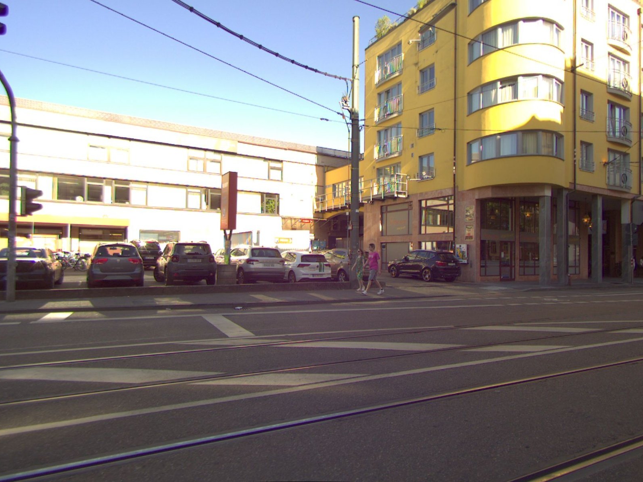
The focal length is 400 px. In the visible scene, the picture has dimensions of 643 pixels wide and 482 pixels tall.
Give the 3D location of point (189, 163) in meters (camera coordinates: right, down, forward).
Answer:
(-10.85, -6.08, 32.06)

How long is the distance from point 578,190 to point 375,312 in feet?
62.3

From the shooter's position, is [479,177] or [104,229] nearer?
[479,177]

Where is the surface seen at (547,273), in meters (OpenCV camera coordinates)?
(14.48, 2.00, 25.94)

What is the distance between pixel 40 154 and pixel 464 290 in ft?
92.6

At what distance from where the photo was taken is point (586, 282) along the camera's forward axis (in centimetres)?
2202

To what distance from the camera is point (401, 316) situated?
9.83 metres

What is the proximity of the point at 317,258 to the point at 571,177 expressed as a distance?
15210 mm

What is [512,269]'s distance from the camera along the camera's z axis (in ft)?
78.8

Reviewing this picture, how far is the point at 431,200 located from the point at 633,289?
11.7m

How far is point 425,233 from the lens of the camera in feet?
82.8

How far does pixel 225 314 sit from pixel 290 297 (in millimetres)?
3582

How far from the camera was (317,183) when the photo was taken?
38026 mm

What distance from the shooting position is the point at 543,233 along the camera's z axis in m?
20.9

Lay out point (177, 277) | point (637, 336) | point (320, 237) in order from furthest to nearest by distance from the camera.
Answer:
point (320, 237)
point (177, 277)
point (637, 336)

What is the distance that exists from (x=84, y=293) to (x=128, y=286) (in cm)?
123

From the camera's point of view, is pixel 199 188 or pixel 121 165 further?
pixel 199 188

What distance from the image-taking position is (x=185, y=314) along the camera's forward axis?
9576mm

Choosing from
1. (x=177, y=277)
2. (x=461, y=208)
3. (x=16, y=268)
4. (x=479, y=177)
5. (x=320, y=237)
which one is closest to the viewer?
(x=16, y=268)

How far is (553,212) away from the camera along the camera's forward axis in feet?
72.0

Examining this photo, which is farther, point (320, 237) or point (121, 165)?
point (320, 237)

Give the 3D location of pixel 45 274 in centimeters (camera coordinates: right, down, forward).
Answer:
(-853, 101, 1190)

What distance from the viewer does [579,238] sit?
27.9m
